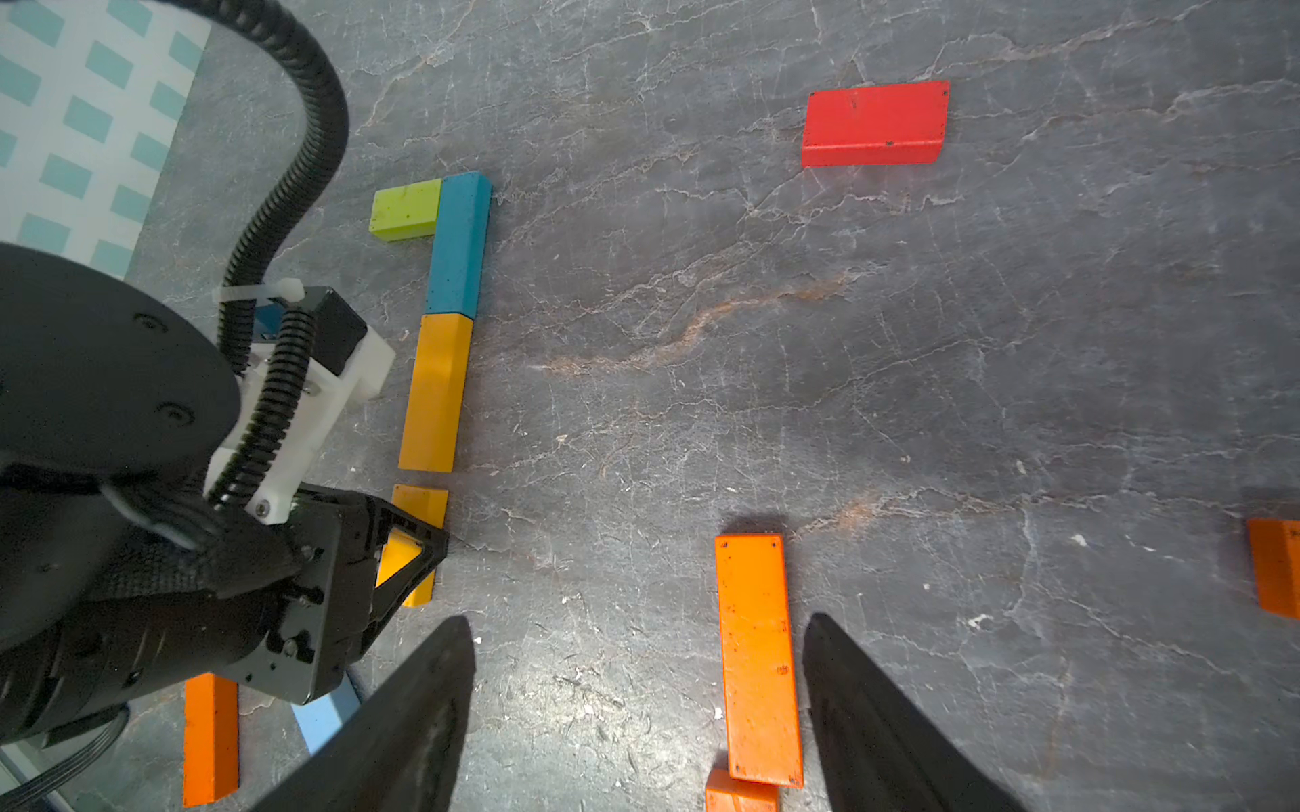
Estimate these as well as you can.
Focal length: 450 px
<question>Tell me the actual length of the blue block at [459, 242].</question>
<answer>88 mm</answer>
<question>Which lies at the greater depth: the long yellow block at [435, 390] or the orange block at [755, 653]?</question>
<answer>the long yellow block</answer>
<question>What's the lime green block at [407, 208]'s width?</question>
<answer>35 mm</answer>
<question>What distance separates the long yellow block at [435, 390] from the orange block at [755, 653]?</question>
<answer>219 mm</answer>
<question>Report the depth value at the blue block at [459, 242].</question>
<answer>289 mm</answer>
<question>What is the depth value of the lime green block at [407, 208]?</question>
<answer>311 mm</answer>
<question>What's the grasp width for the blue block at [459, 242]?</question>
<answer>34 mm</answer>
